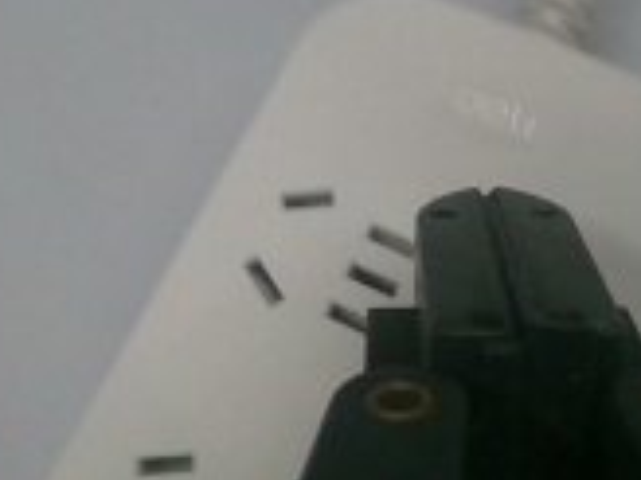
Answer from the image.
### In three-dimensional space, how far apart are point [1, 251] and point [373, 329] in cm?
approximately 10.1 centimetres

### Point [1, 251] further away than point [549, 400]?
yes

### the depth at point [373, 329] in cm?
approximately 8.8 centimetres

### Find the distance between point [60, 243] and the camera. Give it in cm.
approximately 16.4 centimetres

### Give the depth of point [5, 76] relative to the camera. Give it in cm.
approximately 17.6 centimetres

### Which is further into the scene, point [592, 236] or point [529, 216]?
point [592, 236]

### Say how far point [60, 243] is from point [5, 76]. Give it in cm.
approximately 3.9 centimetres

